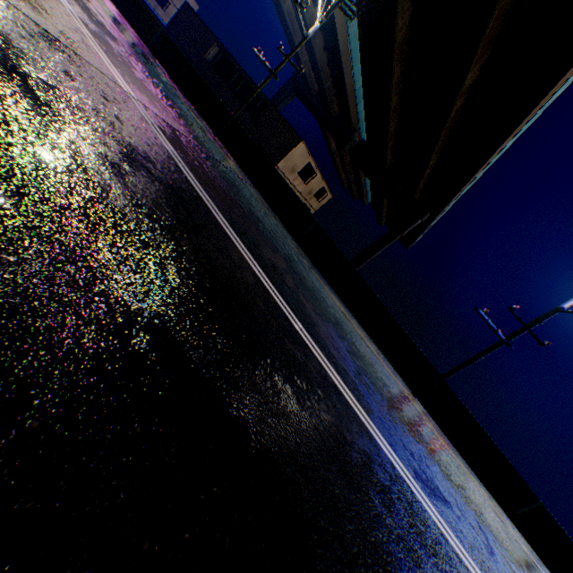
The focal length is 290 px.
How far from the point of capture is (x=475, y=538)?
19.8 ft

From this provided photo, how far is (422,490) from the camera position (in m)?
5.31

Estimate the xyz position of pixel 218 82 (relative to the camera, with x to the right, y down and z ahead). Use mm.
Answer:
(-6335, -18840, 26500)

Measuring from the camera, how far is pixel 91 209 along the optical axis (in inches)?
113

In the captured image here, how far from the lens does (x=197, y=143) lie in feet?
31.4

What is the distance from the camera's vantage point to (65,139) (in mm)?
3328

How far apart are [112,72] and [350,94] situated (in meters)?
40.7

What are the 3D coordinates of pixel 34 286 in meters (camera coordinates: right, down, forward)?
(-1.66, 0.00, 1.89)

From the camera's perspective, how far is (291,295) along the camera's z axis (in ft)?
22.1

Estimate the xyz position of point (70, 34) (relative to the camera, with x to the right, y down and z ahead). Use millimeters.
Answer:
(-4596, -5357, 6090)

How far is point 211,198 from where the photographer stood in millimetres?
6672

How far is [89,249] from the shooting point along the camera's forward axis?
8.21ft

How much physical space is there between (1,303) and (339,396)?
4638 mm

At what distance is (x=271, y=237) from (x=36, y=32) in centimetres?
644

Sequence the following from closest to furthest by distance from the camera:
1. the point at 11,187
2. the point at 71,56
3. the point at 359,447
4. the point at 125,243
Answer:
the point at 11,187 < the point at 125,243 < the point at 359,447 < the point at 71,56

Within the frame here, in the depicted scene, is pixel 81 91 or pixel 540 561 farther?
pixel 540 561

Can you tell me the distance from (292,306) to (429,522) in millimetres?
4315

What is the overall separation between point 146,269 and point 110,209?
0.85 meters

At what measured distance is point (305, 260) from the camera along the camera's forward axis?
12000mm

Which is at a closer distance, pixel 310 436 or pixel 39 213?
pixel 39 213

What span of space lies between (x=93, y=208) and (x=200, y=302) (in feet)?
4.72

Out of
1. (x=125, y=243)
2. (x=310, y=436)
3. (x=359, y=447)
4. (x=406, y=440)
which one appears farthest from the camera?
(x=406, y=440)

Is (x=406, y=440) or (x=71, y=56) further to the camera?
(x=406, y=440)
